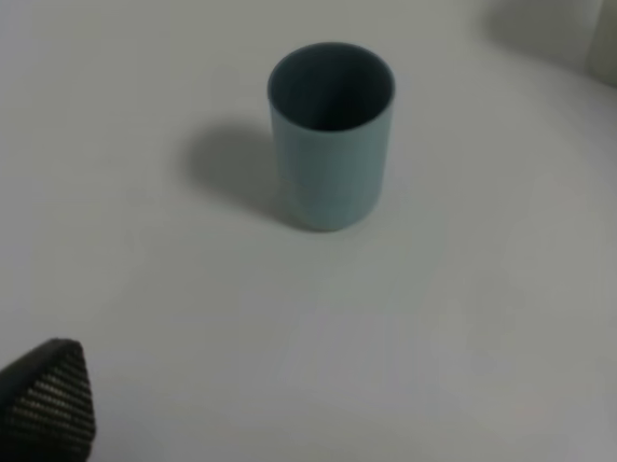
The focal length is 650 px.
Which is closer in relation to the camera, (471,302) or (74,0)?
(471,302)

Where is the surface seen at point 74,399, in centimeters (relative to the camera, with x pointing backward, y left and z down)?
(-11.9, 4.2, 3.0)

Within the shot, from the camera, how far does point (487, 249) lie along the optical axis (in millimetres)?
376

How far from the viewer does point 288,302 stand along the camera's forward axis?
36.2 centimetres

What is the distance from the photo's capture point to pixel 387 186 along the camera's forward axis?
403 millimetres

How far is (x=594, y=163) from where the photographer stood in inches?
16.05

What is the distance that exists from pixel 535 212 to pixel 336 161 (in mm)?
141

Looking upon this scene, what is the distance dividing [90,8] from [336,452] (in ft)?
1.259

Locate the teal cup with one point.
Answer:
[329,131]

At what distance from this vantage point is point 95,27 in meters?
0.496

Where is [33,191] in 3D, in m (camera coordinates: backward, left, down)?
(-0.412, 0.171, -0.025)

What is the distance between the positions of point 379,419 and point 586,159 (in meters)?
0.213

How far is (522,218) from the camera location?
387 mm

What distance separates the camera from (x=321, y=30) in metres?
0.483

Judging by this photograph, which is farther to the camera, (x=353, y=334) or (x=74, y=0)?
(x=74, y=0)

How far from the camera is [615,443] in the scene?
0.313 meters

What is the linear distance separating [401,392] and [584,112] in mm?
231
